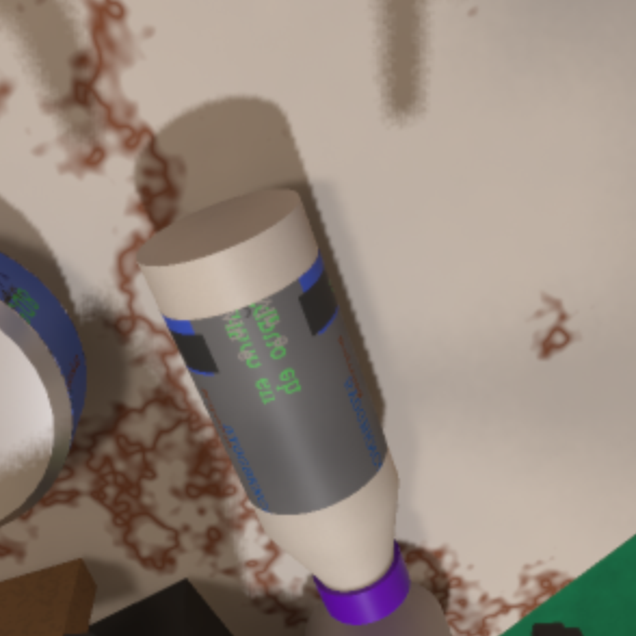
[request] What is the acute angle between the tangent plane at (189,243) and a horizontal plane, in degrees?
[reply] 90
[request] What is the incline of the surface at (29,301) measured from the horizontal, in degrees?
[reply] 90
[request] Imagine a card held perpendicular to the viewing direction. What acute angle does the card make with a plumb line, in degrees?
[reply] 66
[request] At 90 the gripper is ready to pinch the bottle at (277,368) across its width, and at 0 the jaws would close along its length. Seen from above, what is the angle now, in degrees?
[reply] 72
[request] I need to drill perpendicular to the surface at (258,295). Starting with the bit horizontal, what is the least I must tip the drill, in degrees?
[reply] 76
